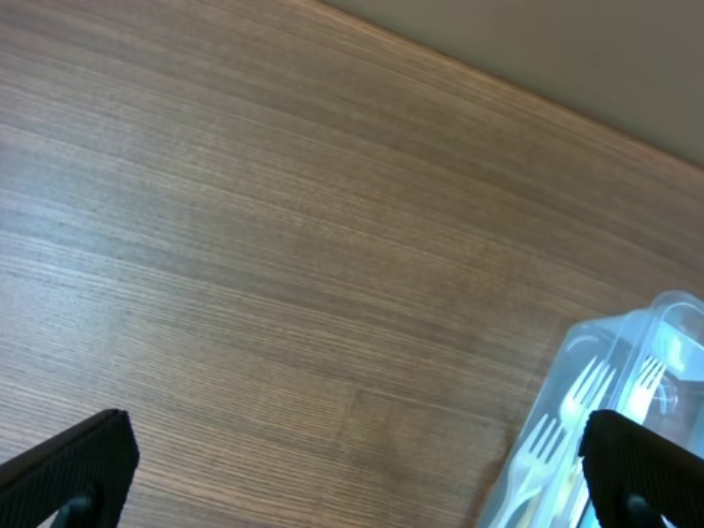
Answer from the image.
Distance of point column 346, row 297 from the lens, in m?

0.349 m

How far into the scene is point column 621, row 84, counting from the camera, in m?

0.374 m

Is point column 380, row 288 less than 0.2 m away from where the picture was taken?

no

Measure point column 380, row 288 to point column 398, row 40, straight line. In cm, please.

21.0 cm

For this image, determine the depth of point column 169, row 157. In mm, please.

347 mm

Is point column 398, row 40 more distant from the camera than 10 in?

yes

